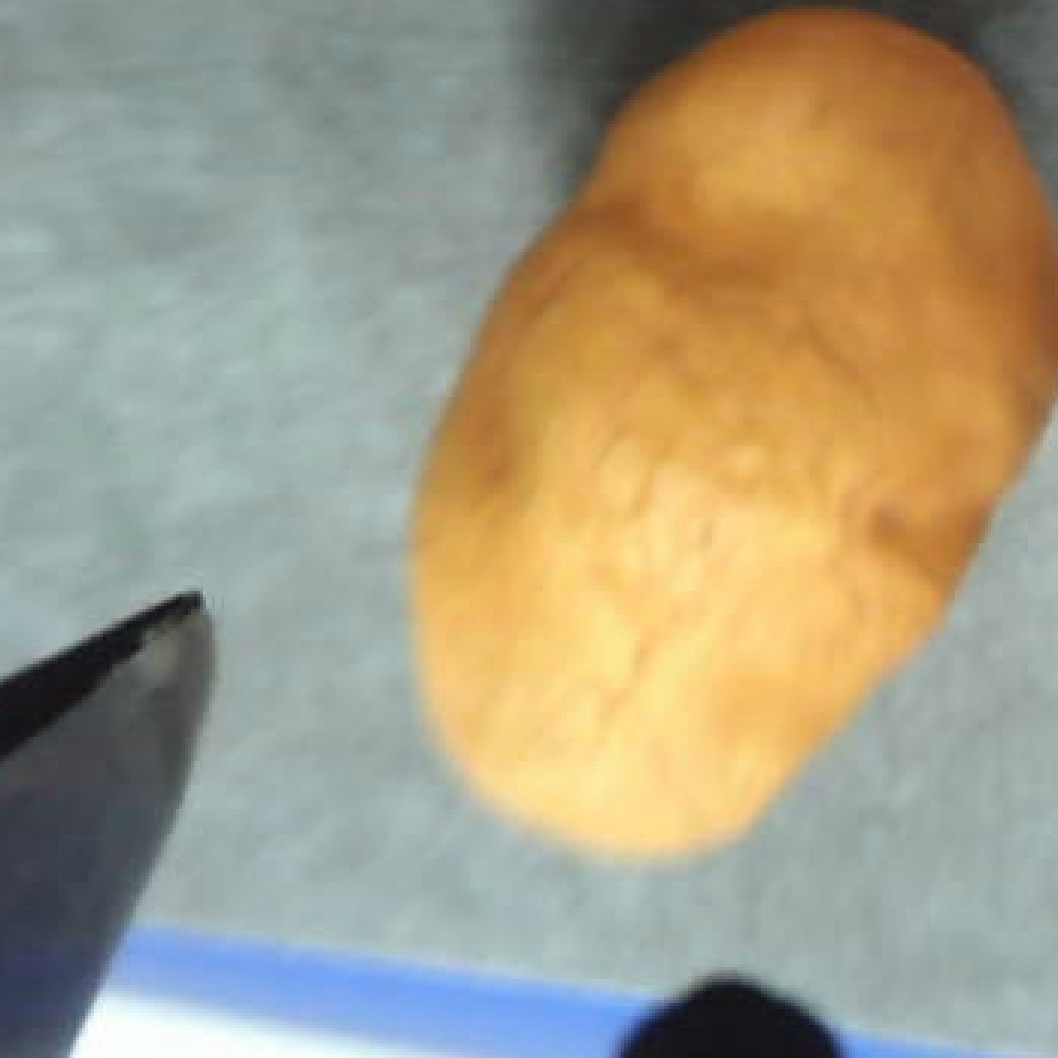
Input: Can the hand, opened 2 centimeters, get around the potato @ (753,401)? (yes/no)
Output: no
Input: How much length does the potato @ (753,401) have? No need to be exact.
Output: 9 centimeters
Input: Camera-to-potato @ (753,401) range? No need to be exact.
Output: 12 centimeters
